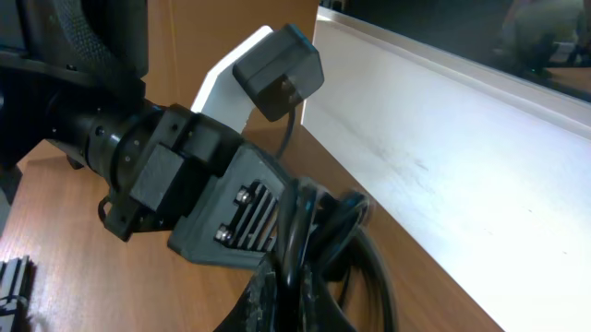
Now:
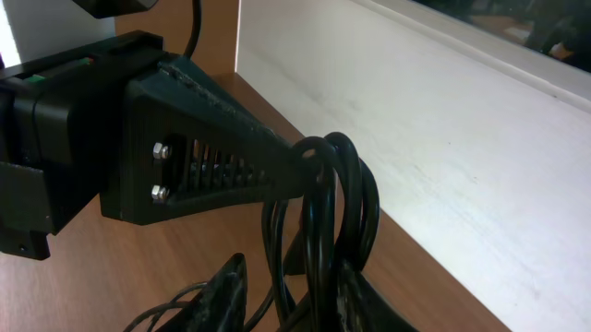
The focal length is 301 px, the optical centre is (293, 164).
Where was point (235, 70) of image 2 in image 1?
[301, 123]
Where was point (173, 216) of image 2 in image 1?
moved
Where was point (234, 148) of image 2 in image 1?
moved
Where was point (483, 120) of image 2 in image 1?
[571, 189]
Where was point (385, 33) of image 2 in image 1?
[454, 96]
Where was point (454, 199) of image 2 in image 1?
[538, 274]
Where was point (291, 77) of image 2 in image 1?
[355, 132]
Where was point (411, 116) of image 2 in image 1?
[483, 179]
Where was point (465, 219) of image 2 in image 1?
[555, 299]
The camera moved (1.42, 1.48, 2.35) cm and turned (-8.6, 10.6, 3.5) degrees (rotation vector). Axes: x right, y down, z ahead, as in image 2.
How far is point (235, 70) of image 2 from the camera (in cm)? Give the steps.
Match in image 1: (301, 123)
Lens distortion: small
Without the rotation = (301, 123) rotated by (8.6, -10.6, -3.5) degrees = (240, 76)
Parallax in y = 76 - 70 = 6 px, too small to triangulate
Estimated depth ≈ 104.0 cm
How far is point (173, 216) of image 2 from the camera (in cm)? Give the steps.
Match in image 1: it moved, so can't triangulate
Estimated depth ≈ 13.3 cm
